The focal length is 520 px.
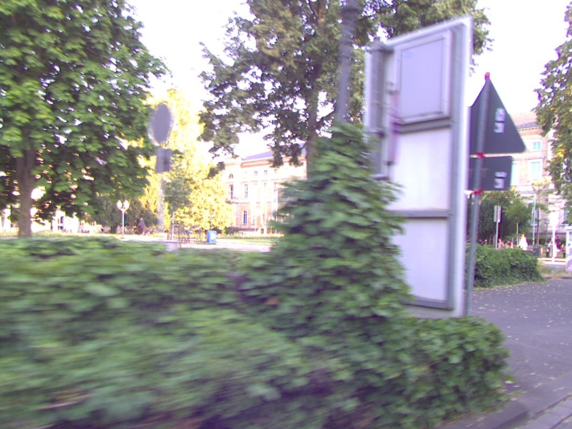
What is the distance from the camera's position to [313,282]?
3567mm

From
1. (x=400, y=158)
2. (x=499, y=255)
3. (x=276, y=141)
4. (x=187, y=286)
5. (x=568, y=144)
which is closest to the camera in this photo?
(x=187, y=286)

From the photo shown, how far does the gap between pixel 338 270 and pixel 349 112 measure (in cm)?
111

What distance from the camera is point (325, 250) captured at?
3563 millimetres

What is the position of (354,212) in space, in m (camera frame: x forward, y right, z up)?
(3.56, 0.45, 0.01)

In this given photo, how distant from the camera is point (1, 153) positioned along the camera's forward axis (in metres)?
14.6

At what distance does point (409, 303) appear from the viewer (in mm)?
5132

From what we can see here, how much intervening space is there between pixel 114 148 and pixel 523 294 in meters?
11.4

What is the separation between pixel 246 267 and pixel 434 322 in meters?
5.51

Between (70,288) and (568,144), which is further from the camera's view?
(568,144)

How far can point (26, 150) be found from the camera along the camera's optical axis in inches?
605

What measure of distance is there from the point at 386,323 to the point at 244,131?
8720mm

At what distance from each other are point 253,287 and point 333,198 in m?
0.84

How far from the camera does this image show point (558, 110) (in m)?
51.3

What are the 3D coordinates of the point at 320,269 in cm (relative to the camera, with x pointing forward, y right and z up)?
(354, 22, -36)

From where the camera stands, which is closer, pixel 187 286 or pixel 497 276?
pixel 187 286

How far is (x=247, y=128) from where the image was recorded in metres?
15.7

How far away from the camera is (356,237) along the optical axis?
3.49 metres

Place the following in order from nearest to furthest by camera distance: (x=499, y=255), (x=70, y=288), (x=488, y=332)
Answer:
(x=70, y=288), (x=488, y=332), (x=499, y=255)

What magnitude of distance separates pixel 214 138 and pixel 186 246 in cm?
714

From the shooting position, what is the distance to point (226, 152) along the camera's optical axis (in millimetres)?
16694

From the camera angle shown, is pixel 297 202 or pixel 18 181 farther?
pixel 18 181

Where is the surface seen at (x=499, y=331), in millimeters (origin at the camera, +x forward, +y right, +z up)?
(8159, 3138, -1683)
